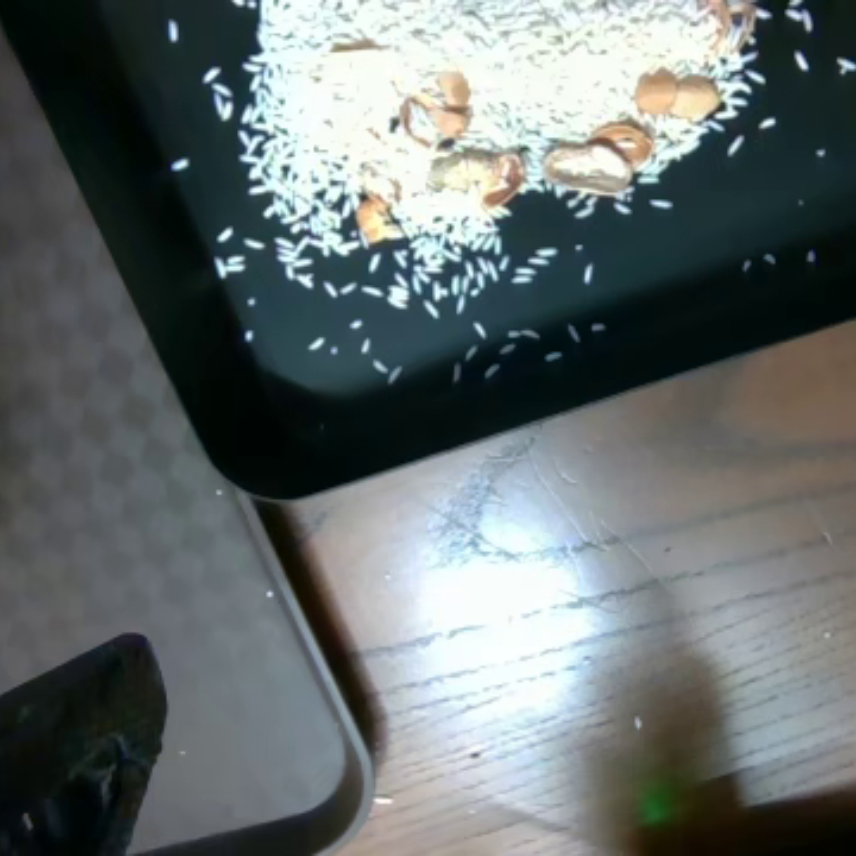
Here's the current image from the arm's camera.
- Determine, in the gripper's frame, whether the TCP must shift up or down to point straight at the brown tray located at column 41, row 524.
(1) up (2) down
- 2
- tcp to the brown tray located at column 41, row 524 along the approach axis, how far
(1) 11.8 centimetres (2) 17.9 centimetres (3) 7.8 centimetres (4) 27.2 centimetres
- 2
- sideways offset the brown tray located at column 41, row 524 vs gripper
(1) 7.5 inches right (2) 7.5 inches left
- 2
